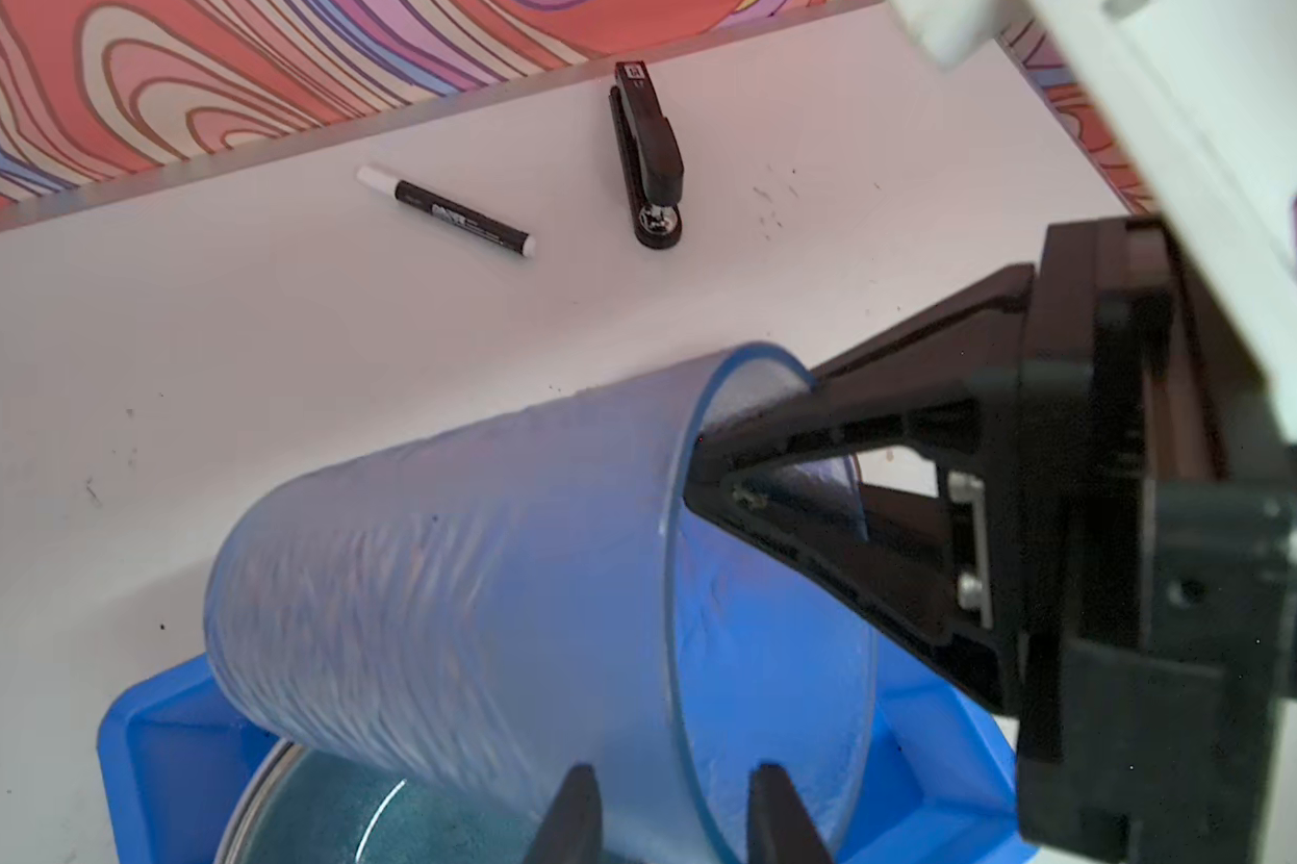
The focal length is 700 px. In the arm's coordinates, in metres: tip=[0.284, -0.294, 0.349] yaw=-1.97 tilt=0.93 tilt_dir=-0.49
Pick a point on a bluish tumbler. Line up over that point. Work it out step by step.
Bluish tumbler: at (449, 576)
Where the gripper would land: (663, 811)
Error right in the image ≈ -0.038 m
Error up in the image ≈ 0.036 m
Image right, in the arm's axes = (cos(yaw), sin(yaw)) = (cos(-1.97), sin(-1.97)) = (-0.389, -0.921)
Image up, in the arm's axes = (-sin(yaw), cos(yaw)) = (0.921, -0.389)
Move = error right × image right + error up × image up = -0.038 × (-0.389, -0.921) + 0.036 × (0.921, -0.389) = (0.048, 0.021) m
Target = tip + move = (0.284, -0.294) + (0.048, 0.021) = (0.332, -0.273) m
Distance to move = √(0.048² + 0.021²) = 0.052 m
Already lined up (within 0.02 m)? 0.052 ≥ 0.02, so no
